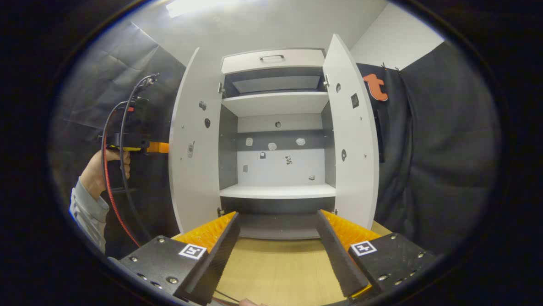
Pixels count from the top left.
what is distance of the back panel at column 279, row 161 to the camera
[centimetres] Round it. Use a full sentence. The estimated depth of the back panel at column 279, row 161 from the camera is 83 centimetres.
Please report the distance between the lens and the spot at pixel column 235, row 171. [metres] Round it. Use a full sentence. In camera coordinates, the spot at pixel column 235, row 171 has a depth of 0.79 metres.
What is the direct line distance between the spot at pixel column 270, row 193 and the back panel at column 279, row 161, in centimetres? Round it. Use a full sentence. The real-world distance between the spot at pixel column 270, row 193 and the back panel at column 279, row 161 is approximately 32 centimetres.
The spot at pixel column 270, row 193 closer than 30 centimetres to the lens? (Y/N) N
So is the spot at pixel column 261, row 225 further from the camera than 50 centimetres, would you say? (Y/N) Y
